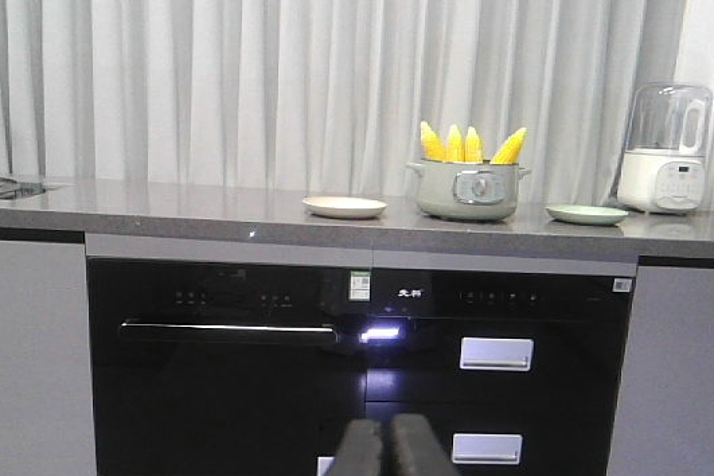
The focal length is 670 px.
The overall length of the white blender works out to 0.35 m.
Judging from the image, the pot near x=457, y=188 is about 0.22 m long.
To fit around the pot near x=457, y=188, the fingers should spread 0.12 m.
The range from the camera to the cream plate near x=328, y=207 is 1.45 m.
